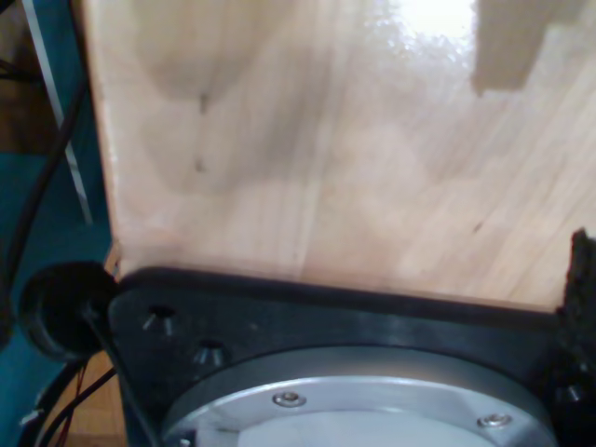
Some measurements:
So how far is the spot at column 453, row 151 from the spot at column 223, row 304, in mm? Tell me briefly.
I'd say 60 mm.
So how far away from us is the rough black strip at pixel column 582, row 270 in this picture, in mm? Tell me briefly.
Depth: 123 mm.
Need depth of the spot at column 260, row 137 from the camera. Give it in mm. Tell me briefly.
The camera is 101 mm from the spot at column 260, row 137.
Find the distance between the spot at column 514, row 331 and the camera. Give it in mm. Tell me briefly.
About 130 mm from the camera.
Which is closer to the camera if you compare the spot at column 453, row 151 and the spot at column 336, row 364? Tell me briefly.
The spot at column 453, row 151.
Tell me if the spot at column 223, row 304 is nearer to the camera than 80 mm. (Y/N)
N.
